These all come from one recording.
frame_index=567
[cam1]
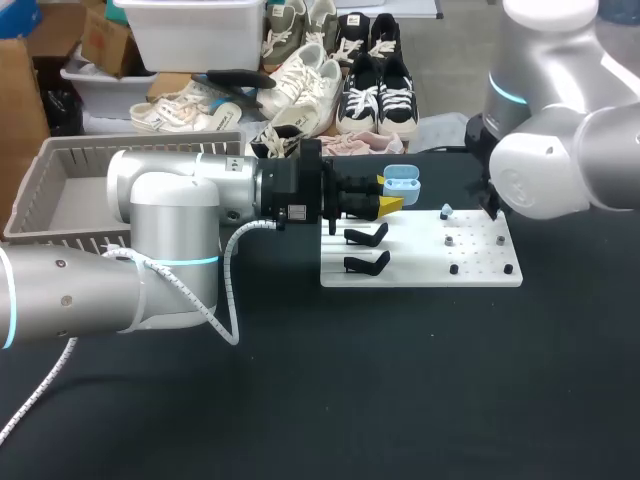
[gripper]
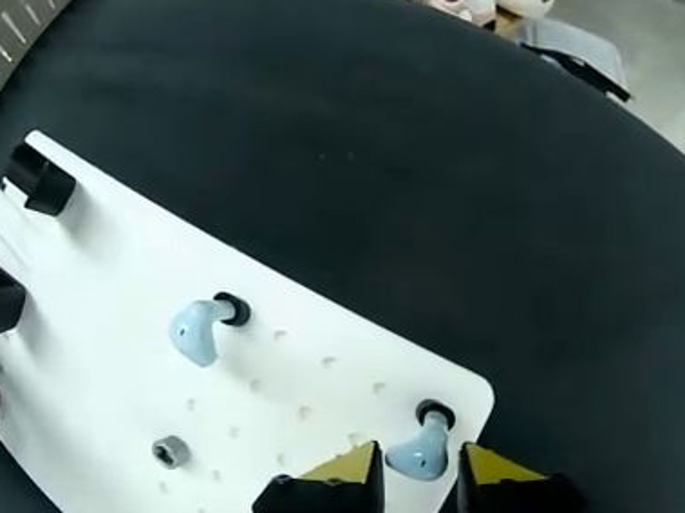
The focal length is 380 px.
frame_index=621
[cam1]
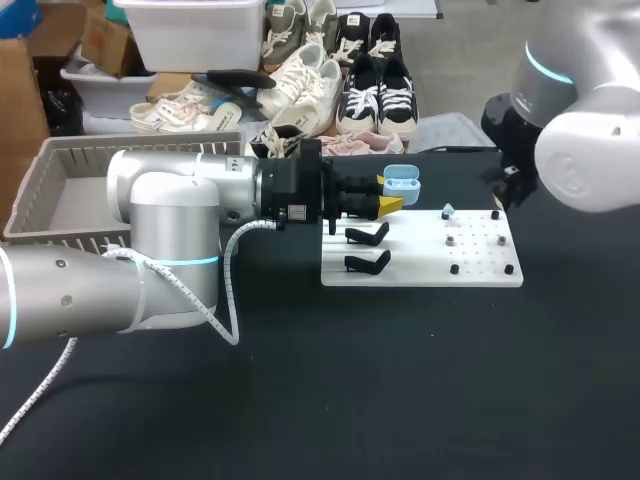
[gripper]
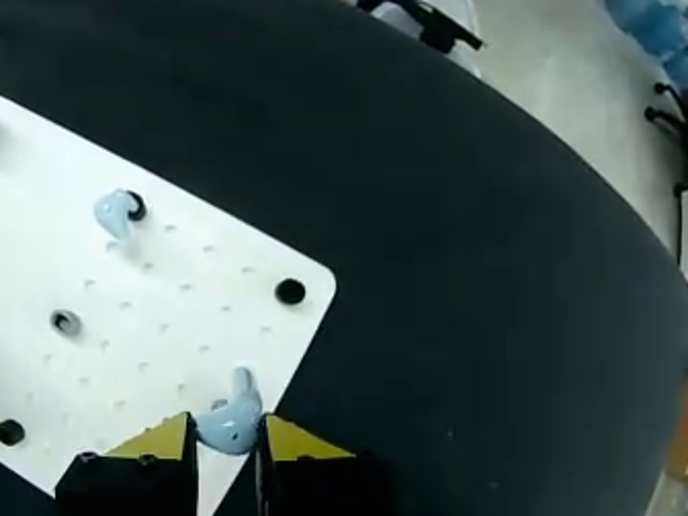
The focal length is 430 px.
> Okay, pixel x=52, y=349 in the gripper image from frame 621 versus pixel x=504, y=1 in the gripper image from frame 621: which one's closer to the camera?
pixel x=52, y=349 in the gripper image from frame 621
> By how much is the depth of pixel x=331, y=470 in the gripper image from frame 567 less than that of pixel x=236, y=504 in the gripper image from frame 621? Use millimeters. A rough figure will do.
90 millimeters
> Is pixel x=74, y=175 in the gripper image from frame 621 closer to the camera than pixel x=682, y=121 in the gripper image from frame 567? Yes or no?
yes
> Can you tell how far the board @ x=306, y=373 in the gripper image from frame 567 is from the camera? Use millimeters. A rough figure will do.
roughly 130 millimeters
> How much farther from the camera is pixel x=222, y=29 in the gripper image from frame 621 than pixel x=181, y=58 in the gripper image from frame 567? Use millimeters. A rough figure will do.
35 millimeters
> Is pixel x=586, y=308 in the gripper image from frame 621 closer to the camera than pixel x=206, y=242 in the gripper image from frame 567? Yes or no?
no
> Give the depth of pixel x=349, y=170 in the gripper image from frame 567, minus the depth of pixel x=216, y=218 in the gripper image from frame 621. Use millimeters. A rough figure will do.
-33 millimeters
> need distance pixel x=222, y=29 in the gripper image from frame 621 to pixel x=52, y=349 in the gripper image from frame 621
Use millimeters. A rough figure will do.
roughly 196 millimeters
